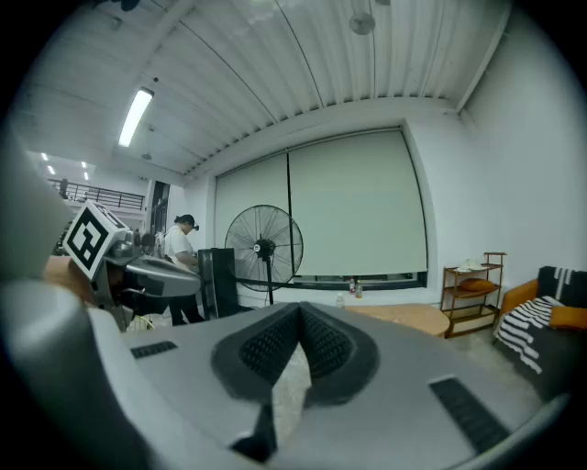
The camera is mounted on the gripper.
Let me check the distance from the point at [413, 317] to pixel [303, 150].
2.46m.
Estimate the camera's range to pixel [199, 220].
2.60m.
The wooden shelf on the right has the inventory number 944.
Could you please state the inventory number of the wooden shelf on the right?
The inventory number of the wooden shelf is 944.
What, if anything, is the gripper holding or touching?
The gripper does not appear to be holding anything.
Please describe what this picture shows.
The picture shows a wide-angle view from a gripper in a white-walled room, with a large fan, a window covered by pale blinds, a person standing to the left, and a wooden shelf and striped fabric to the right.
Farther one, pixel [401, 124] or the point at [413, 317]?
Pixel [401, 124].
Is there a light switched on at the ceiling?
Yes, a light on the ceiling is switched on.
